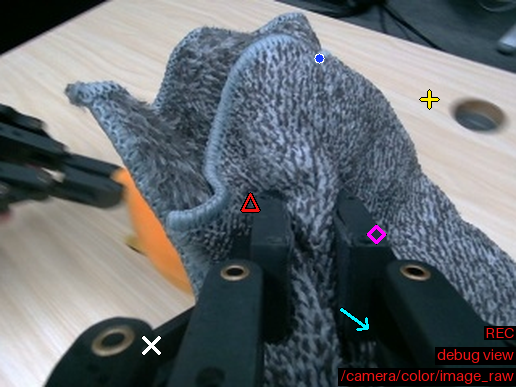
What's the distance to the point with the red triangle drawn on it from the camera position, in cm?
10 cm
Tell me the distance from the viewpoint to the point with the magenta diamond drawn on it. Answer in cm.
8 cm
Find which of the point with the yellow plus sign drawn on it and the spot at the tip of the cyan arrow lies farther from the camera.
the point with the yellow plus sign drawn on it
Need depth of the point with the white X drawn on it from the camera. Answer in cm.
6 cm
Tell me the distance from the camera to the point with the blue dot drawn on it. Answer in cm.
11 cm
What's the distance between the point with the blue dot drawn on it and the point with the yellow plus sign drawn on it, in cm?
29 cm
